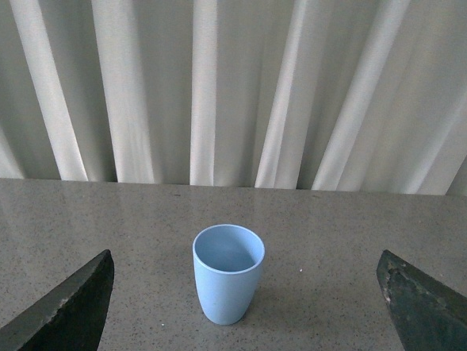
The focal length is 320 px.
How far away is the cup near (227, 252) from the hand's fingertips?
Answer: Approx. 30 centimetres
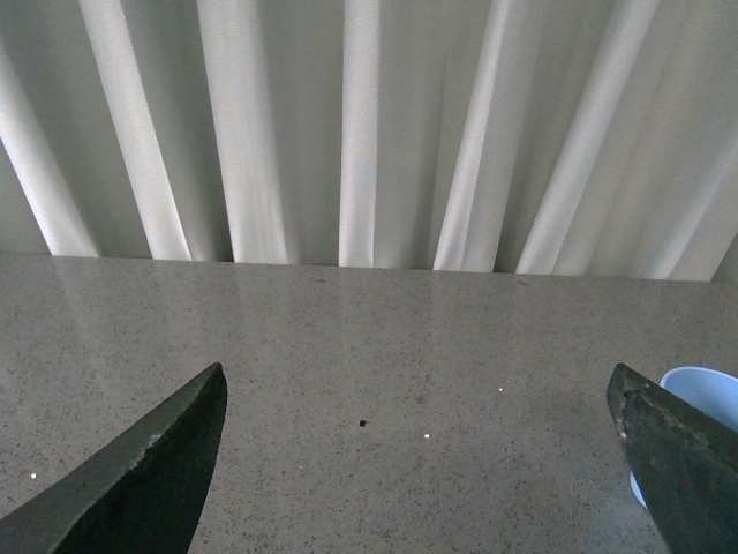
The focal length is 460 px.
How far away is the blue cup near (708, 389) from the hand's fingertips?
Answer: Approx. 36 centimetres
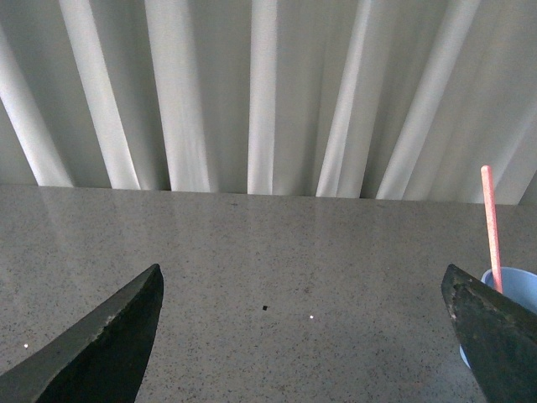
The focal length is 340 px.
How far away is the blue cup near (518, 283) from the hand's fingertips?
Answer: Approx. 36 centimetres
